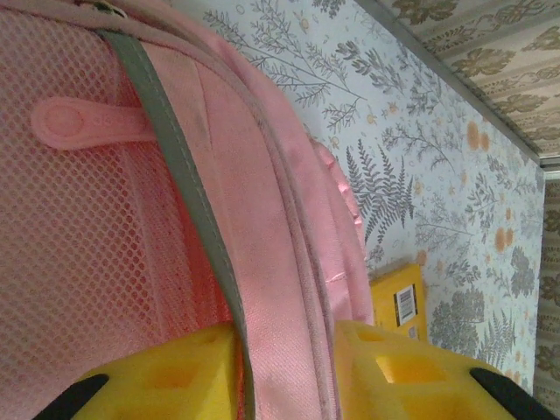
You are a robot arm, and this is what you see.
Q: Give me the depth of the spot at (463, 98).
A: Approximately 18.2 inches.
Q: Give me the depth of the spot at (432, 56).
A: Approximately 17.0 inches.
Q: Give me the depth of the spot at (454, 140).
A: Approximately 17.5 inches.
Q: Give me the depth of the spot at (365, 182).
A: Approximately 12.9 inches.
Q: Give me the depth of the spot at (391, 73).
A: Approximately 14.0 inches.
